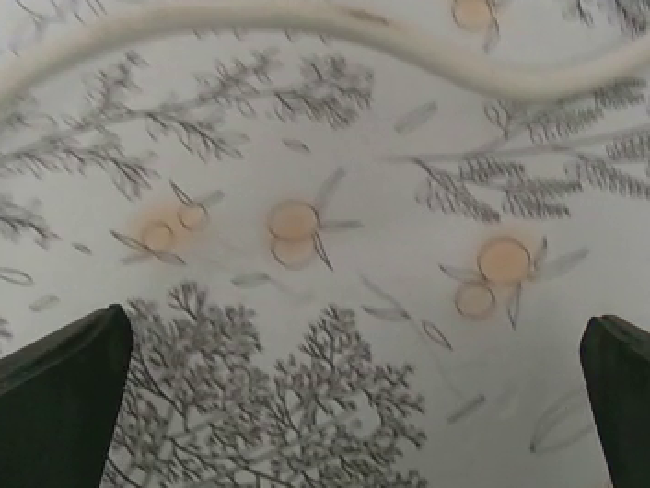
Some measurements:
Operator: How distant is the point at (444, 290) from the point at (354, 85), in m? Number only.
Robot: 0.052
Operator: What's the camera depth reading for the point at (603, 78), in m? Number only.
Robot: 0.166
Operator: Can you estimate how far the point at (603, 78) is from the point at (374, 404), in m? Number only.
Robot: 0.092
Operator: Please report the distance between the lens and the point at (470, 395). Report lengths in m. Number only.
Robot: 0.155
Operator: Kindly provide the distance between the point at (212, 466) and the point at (553, 140). Report lengths in m. Number only.
Robot: 0.105
Operator: Depth of the point at (212, 466) from the viewer, in m? Number only.
Robot: 0.155
Operator: What's the z-distance of the point at (444, 290) from the camera, in m? Number only.
Robot: 0.160
Operator: what is distance of the point at (354, 85) to the camera
Report lengths in m. Number only.
Robot: 0.169
